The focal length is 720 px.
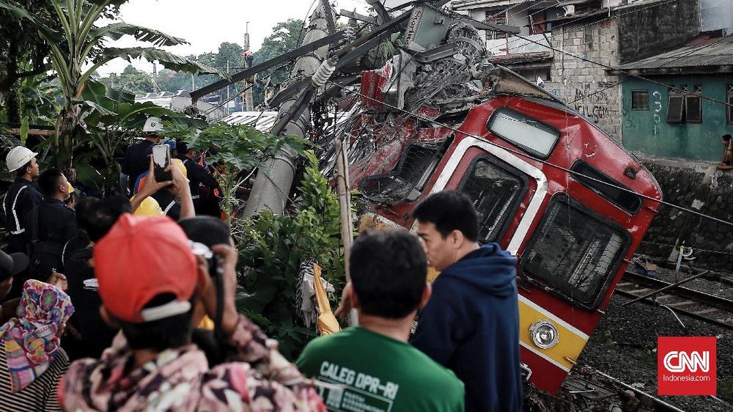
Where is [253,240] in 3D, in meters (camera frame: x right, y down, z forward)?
(-0.79, 0.24, 5.02)

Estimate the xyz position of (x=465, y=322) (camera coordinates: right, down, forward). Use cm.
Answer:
(37, 43, 264)

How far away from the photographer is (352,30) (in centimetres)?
1114

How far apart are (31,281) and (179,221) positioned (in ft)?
4.06

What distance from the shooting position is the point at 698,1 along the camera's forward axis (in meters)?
21.8

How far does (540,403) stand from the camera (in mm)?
5574

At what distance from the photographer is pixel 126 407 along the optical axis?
1.65 m

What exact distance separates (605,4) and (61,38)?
22678 millimetres

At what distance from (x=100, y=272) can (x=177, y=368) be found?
0.96ft

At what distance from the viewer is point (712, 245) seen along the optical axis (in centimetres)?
1498

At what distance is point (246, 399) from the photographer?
1663 mm

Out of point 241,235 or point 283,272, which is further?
point 241,235

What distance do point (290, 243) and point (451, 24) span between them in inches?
234

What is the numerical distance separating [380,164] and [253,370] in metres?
5.16

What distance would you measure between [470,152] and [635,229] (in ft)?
4.85

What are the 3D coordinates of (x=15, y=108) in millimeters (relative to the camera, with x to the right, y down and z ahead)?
(-4932, -1373, 10070)

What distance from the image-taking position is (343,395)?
211 cm

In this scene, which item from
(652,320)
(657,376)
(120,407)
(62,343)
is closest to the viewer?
(120,407)

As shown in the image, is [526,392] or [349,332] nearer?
[349,332]

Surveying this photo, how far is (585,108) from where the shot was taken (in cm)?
2245

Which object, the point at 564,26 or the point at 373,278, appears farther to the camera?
the point at 564,26

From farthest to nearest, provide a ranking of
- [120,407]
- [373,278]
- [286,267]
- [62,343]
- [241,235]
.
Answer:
[241,235]
[286,267]
[62,343]
[373,278]
[120,407]

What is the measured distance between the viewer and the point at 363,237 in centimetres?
224
